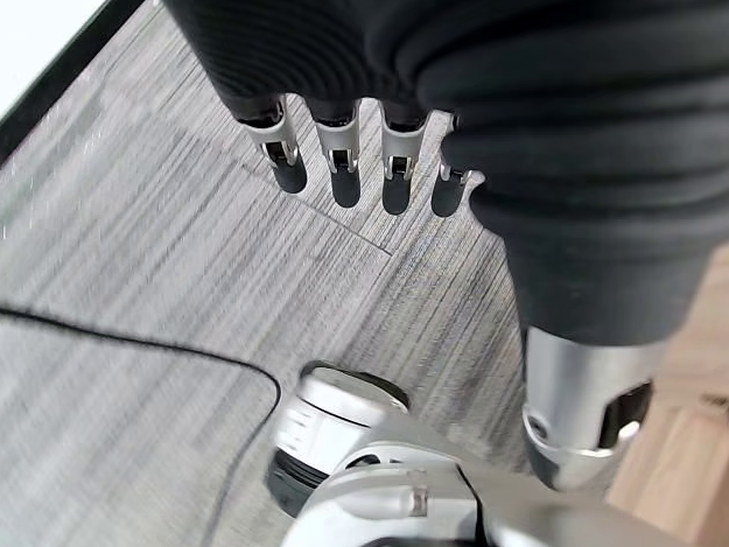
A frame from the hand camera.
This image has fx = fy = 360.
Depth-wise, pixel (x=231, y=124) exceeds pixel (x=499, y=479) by 534 mm.
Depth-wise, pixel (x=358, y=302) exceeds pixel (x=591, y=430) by 544 mm.
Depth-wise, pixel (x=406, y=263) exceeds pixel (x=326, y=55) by 563 mm.
